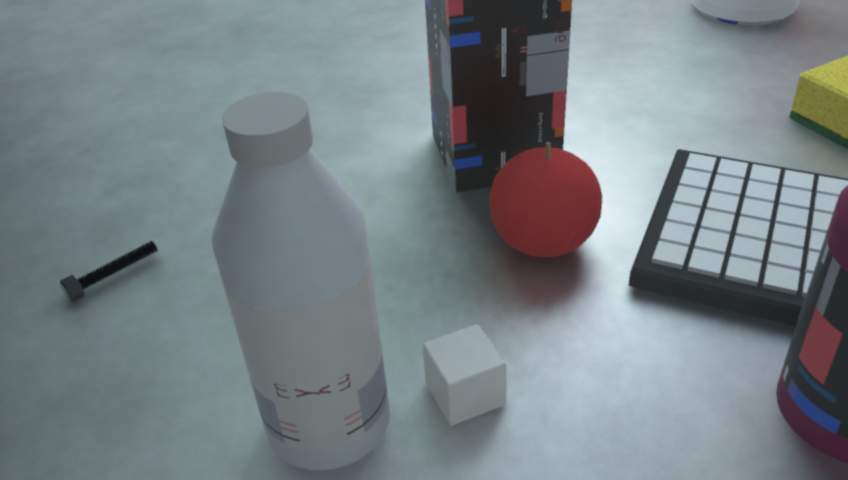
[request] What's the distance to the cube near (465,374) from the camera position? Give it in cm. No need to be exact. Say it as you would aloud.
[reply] Thirty-six centimetres.
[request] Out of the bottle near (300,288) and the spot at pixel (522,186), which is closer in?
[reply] The bottle near (300,288).
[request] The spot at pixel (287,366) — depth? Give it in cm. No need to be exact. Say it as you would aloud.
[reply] Thirty-two centimetres.
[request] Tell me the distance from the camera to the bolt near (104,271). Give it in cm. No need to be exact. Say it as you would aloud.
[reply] Forty-seven centimetres.
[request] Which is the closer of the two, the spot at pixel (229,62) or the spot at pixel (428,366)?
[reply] The spot at pixel (428,366).
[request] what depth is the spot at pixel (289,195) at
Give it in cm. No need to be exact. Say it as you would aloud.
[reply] Twenty-eight centimetres.
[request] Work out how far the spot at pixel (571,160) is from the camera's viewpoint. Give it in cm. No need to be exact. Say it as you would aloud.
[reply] Forty-four centimetres.
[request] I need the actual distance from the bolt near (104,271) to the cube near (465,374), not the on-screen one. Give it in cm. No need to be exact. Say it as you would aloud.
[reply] Twenty-three centimetres.
